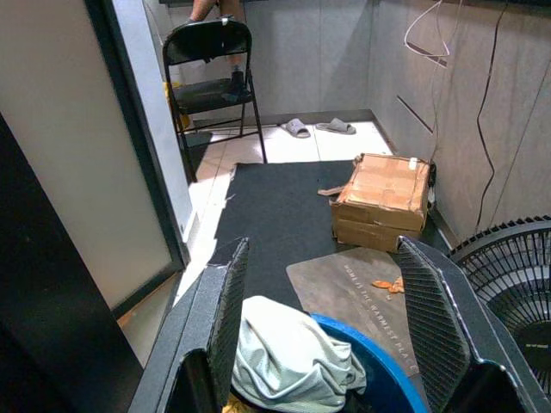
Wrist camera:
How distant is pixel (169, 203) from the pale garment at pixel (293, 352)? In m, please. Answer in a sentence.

That's roughly 0.853 metres.

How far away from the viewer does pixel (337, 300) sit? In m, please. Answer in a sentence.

That's 1.109 metres.

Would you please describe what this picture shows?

A gripper is held over a blue container with pale cloth in it, in a narrow grey-walled room with a dark mat, a cardboard box, a black folding chair, a pair of slippers, a black fan and a person's legs partly visible at the back.

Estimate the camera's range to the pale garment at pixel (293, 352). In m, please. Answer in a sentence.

That's 0.410 metres.

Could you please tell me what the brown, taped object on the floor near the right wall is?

It is a cardboard box.

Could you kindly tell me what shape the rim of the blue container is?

The visible part of its rim is curved and looks round.

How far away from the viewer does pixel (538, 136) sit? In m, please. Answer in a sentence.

It's about 0.792 metres away.

